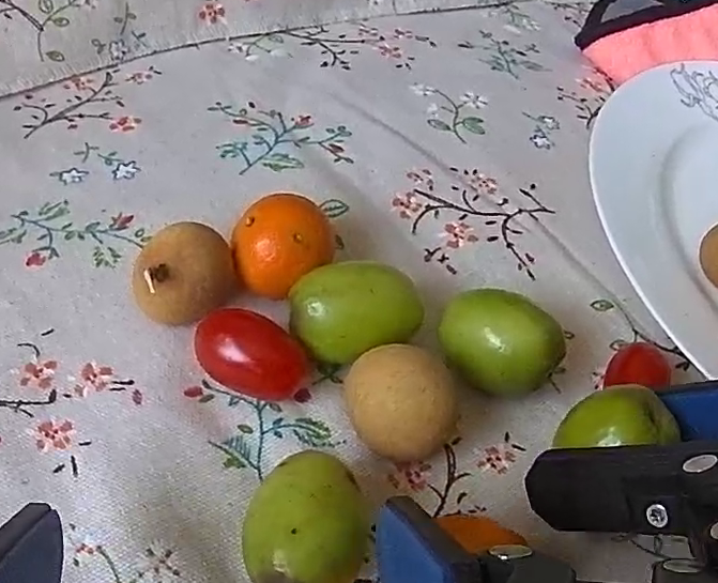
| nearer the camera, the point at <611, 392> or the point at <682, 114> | The point at <611, 392>. |
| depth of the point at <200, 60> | 0.319 m. |
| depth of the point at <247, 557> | 0.168 m. |
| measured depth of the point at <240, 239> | 0.222 m. |
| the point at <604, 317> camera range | 0.246 m. |
